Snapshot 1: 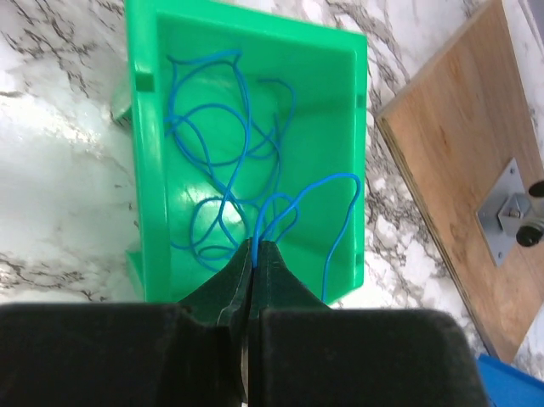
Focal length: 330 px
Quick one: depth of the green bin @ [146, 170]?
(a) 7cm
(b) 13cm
b
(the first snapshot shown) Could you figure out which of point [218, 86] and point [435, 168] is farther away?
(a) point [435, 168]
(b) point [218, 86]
a
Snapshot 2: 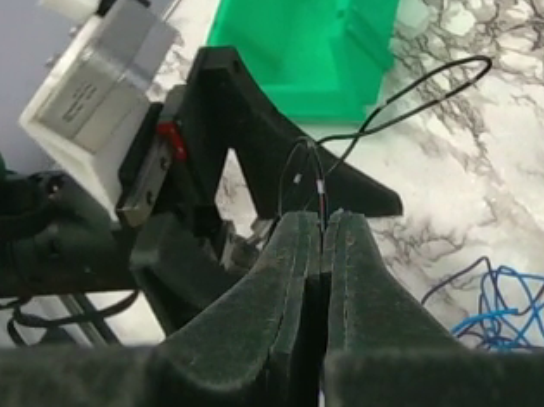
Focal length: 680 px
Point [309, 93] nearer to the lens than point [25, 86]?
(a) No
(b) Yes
b
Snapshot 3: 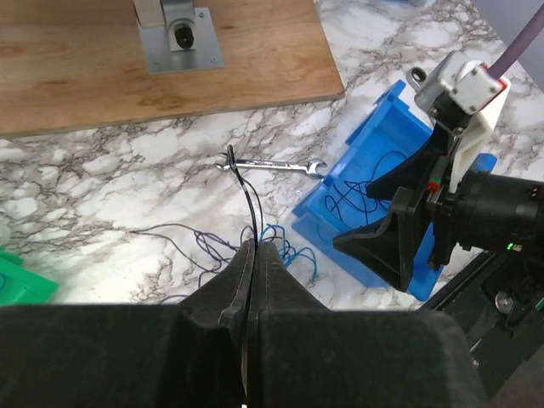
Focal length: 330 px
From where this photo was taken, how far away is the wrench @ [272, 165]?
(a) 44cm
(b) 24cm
a
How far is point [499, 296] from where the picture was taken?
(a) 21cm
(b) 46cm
b
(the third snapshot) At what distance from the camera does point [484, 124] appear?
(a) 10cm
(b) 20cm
b
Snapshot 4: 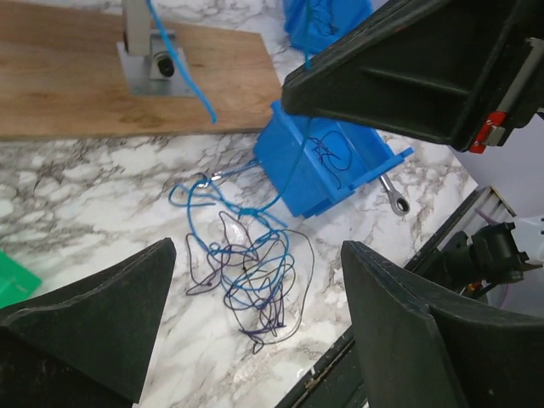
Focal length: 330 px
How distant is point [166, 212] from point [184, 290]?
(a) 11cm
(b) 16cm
a
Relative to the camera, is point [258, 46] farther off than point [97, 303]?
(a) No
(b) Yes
b
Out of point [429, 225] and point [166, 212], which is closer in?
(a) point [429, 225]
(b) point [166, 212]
b
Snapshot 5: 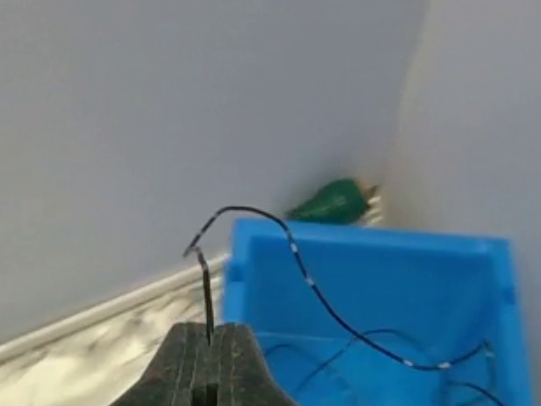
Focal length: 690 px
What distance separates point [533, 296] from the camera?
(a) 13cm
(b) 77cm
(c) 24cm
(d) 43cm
d
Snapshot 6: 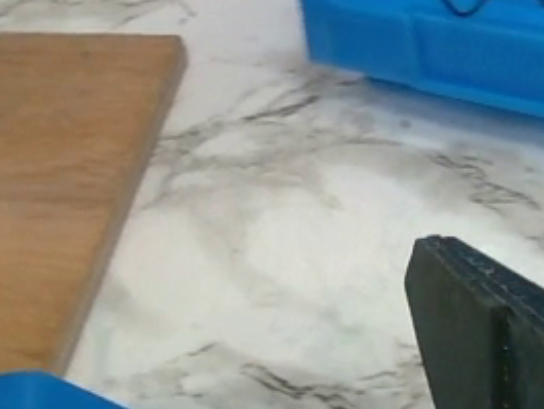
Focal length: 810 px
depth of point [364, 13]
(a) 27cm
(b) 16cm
a
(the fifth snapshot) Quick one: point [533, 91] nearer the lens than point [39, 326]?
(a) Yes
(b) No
a
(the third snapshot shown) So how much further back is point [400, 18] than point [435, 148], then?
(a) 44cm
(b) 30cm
b
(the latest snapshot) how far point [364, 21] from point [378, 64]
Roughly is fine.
2cm
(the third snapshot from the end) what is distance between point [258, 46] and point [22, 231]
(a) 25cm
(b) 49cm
b
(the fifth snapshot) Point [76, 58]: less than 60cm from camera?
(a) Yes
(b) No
a
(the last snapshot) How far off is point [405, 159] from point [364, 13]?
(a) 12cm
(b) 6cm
b
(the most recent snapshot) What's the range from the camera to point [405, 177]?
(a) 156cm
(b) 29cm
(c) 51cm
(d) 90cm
b
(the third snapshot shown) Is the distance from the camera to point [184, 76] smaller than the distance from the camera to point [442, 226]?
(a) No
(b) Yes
a
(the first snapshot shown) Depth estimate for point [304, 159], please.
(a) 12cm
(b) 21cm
b
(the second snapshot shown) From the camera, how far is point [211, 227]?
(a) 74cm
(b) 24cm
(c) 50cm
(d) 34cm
d
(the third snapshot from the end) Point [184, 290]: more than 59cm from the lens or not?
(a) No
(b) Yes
a
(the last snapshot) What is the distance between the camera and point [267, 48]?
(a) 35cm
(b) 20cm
a
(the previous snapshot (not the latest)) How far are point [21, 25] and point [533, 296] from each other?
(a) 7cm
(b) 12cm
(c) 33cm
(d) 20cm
c
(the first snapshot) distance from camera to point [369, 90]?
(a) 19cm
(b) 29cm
b
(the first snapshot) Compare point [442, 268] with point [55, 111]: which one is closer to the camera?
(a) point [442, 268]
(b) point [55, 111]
b
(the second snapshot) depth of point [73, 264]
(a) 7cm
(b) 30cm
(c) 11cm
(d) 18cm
b
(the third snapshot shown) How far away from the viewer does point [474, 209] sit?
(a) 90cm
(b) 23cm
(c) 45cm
b
